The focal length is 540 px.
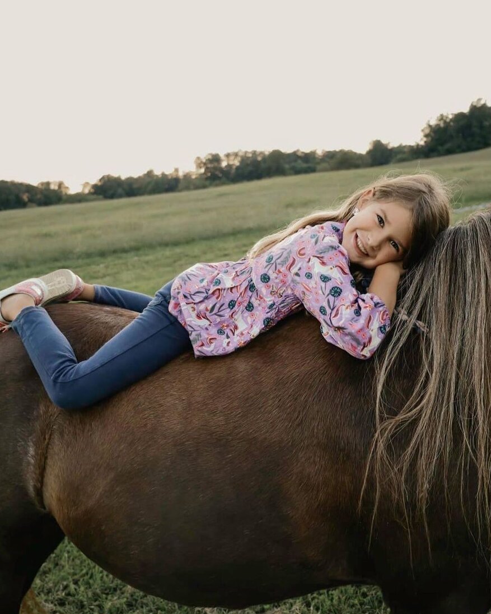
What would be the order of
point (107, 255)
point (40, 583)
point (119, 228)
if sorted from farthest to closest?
point (119, 228), point (107, 255), point (40, 583)

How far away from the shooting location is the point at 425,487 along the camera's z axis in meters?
1.49

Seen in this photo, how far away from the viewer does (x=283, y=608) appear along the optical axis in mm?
2671

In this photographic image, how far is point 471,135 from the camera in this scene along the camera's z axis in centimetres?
1434

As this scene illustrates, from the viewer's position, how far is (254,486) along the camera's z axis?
1.57 metres

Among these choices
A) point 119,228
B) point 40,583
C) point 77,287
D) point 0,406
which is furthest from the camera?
point 119,228

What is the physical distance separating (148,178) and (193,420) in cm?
2632

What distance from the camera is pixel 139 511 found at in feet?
5.46

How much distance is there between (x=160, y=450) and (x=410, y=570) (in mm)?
813

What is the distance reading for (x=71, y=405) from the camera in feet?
5.81

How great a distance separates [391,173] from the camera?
2124 mm

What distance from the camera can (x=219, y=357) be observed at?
1766 millimetres

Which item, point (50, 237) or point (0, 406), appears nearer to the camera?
point (0, 406)

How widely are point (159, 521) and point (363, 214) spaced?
119cm

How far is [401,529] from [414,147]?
15957mm

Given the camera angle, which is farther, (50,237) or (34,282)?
(50,237)

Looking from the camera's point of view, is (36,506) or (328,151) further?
(328,151)

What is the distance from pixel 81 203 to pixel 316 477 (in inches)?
908

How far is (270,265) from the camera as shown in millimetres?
1838

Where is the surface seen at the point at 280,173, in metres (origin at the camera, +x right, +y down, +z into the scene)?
(1.78, -6.73, 27.25)

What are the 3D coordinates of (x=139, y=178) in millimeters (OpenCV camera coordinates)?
(-5137, -6173, 26039)

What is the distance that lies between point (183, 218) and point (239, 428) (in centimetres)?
1662

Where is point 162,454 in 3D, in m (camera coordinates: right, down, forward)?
(-0.26, 0.45, 1.64)
